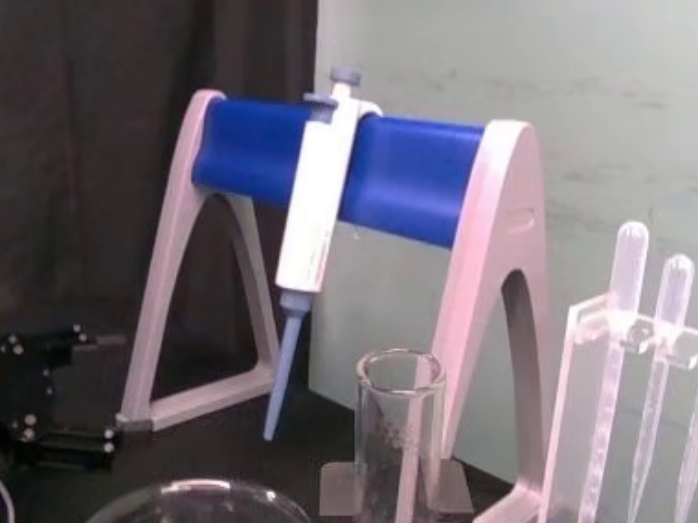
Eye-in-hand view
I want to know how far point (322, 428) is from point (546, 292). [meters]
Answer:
0.270
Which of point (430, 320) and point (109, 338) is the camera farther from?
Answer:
point (430, 320)
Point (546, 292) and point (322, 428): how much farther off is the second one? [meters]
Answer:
0.193
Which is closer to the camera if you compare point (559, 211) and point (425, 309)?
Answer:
point (559, 211)
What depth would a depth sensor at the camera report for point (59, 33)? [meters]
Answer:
0.796
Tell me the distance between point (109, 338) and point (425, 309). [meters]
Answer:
0.552
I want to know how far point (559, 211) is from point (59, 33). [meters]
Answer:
0.592
